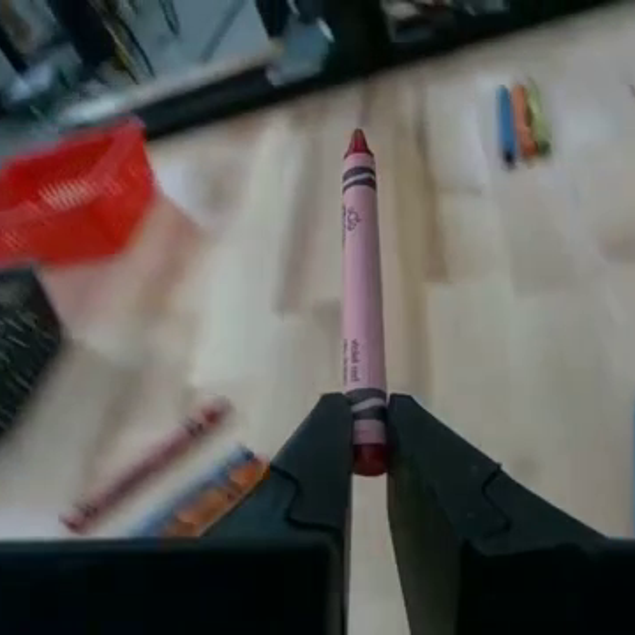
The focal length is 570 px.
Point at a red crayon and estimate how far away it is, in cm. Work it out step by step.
Location: (200, 424)
Edges: (69, 527), (227, 402)
Size in pixels = sqrt((227 - 69)**2 + (527 - 402)**2) = 201 px
Actual size ~ 9.2 cm
Depth = focal length * actual size / size in pixels = 570 * 9.2 / 201 = 26.1 cm
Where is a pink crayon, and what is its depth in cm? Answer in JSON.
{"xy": [366, 364], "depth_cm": 11.2}
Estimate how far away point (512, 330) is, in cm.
26.0
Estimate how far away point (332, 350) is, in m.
0.290
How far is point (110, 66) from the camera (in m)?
4.027
